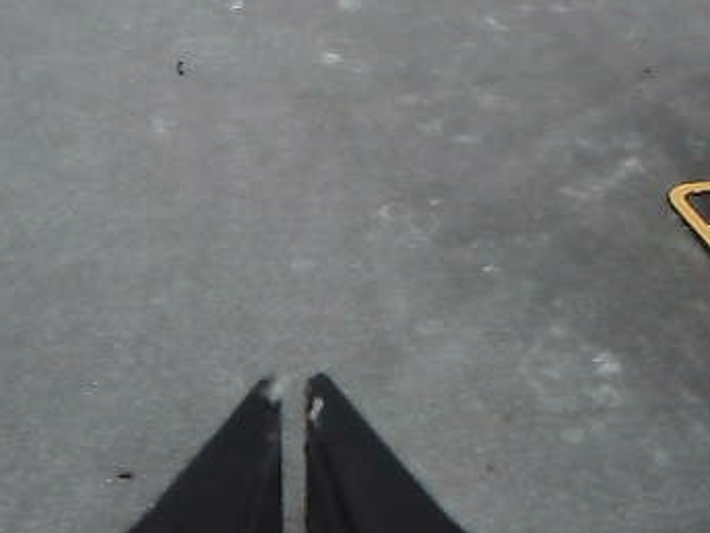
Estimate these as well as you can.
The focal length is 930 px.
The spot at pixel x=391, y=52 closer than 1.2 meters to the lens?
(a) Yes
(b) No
(a) Yes
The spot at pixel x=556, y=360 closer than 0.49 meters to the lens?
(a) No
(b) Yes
(b) Yes
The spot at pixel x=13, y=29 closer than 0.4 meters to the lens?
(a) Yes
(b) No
(b) No
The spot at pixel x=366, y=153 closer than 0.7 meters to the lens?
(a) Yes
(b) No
(a) Yes
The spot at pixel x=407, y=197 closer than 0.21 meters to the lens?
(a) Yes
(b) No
(b) No
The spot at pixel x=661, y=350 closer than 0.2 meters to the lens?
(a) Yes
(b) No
(b) No
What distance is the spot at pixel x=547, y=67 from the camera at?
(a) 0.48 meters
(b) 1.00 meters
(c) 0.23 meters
(a) 0.48 meters
